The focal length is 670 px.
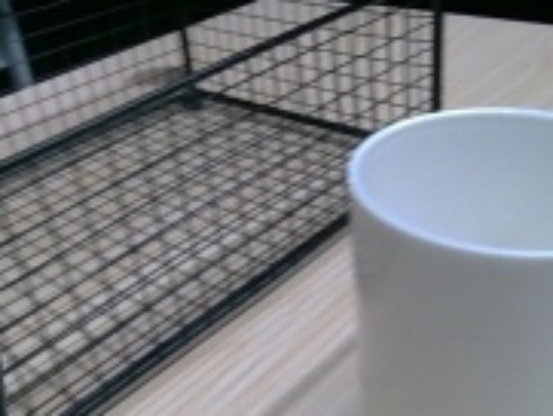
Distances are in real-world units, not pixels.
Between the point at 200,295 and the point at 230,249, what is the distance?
1.24 inches

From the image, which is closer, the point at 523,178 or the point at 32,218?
the point at 523,178

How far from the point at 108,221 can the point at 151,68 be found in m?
0.26

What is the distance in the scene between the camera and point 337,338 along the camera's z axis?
0.858 ft

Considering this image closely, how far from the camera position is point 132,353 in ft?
0.85

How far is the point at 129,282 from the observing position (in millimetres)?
302

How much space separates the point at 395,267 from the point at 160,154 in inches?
11.82

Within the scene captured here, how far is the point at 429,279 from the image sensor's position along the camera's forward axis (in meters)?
0.14

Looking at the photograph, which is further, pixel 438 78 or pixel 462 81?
pixel 462 81

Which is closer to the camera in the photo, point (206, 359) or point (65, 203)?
point (206, 359)

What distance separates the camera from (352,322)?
270 millimetres

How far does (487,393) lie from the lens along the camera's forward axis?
14.6cm

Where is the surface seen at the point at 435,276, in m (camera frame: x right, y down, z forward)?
(0.032, 0.014, 0.136)

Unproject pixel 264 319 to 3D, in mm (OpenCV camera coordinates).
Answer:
(-5, 47, 275)

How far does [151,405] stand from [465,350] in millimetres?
135

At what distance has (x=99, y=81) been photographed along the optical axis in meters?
0.56

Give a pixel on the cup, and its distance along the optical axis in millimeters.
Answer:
(514,316), 133 millimeters

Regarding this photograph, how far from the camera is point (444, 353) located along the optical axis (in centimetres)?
14.5
